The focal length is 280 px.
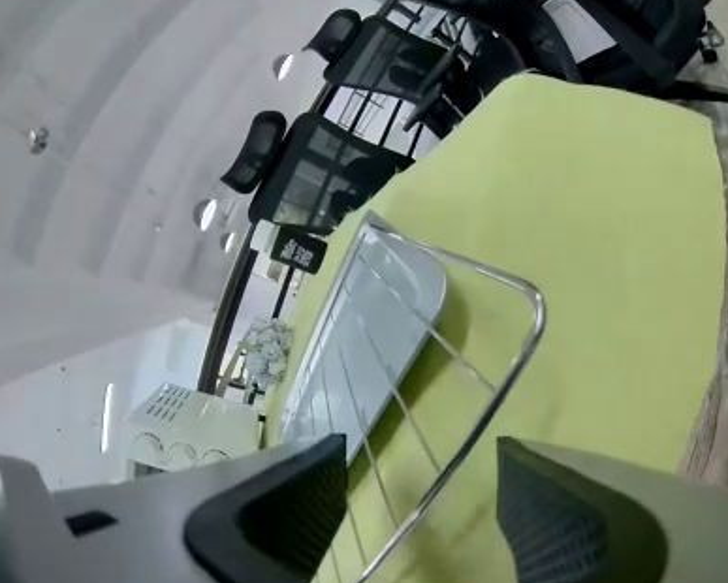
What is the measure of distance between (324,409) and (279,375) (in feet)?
1.248

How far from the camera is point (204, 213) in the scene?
161.17 inches

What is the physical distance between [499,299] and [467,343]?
0.026 m

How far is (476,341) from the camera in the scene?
122mm

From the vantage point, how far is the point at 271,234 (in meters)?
0.609

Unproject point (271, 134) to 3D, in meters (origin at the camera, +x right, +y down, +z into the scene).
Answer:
(-0.375, -0.609, 1.046)

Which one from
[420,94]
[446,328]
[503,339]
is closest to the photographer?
[503,339]

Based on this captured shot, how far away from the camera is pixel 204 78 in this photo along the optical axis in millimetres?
3736

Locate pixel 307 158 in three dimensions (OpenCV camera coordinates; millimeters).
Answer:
(-234, -523, 1091)

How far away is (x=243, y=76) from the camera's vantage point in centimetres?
435.9

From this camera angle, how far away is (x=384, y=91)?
106.9cm

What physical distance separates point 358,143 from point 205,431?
1.101 metres

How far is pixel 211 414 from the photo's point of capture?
1.928 feet

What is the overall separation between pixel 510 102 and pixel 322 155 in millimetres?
1064

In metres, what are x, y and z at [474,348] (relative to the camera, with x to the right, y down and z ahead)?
(0.050, 0.026, 0.120)

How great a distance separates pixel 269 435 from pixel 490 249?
593 millimetres

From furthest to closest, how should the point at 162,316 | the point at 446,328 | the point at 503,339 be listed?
the point at 162,316 → the point at 446,328 → the point at 503,339

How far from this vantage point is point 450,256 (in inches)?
5.97

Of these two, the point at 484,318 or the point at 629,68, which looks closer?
the point at 484,318

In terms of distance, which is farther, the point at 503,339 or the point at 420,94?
the point at 420,94

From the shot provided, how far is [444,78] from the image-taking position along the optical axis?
2.539 ft

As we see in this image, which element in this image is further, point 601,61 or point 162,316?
point 162,316

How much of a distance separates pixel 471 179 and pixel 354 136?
1.115 meters
